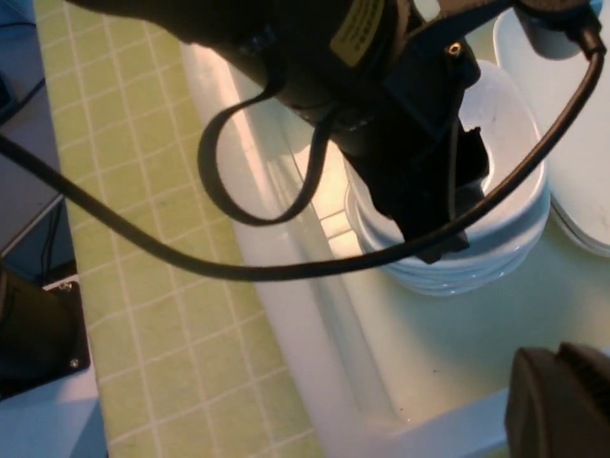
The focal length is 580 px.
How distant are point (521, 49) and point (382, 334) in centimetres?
25.1

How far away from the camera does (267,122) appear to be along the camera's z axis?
1.490ft

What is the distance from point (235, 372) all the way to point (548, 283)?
0.782 ft

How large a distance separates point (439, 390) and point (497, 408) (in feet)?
0.476

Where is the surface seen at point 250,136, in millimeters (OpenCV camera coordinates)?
(-33, -55, 348)

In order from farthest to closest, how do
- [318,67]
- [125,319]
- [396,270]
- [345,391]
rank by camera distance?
[125,319] → [396,270] → [345,391] → [318,67]

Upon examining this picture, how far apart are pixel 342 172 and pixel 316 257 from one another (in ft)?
0.413

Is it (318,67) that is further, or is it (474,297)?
(474,297)

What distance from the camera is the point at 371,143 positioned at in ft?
0.815

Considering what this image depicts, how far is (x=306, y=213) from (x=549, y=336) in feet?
0.632

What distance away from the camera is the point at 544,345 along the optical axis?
15.16 inches

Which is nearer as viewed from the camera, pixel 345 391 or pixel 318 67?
pixel 318 67

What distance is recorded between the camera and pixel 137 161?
54.8 cm

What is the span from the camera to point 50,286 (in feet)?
1.698

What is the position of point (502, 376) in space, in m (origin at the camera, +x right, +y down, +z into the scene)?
(0.134, 0.100, 0.384)

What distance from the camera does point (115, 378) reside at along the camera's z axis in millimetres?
458

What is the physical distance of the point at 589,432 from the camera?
8.1 centimetres

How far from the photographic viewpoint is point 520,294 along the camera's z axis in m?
0.404

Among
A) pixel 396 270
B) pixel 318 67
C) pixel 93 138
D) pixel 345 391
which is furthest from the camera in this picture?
pixel 93 138

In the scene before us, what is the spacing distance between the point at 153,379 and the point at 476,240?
266 millimetres

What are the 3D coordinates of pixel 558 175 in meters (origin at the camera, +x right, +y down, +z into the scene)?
(0.181, -0.038, 0.402)

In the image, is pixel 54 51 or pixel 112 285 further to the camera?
pixel 54 51

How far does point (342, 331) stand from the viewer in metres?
0.342
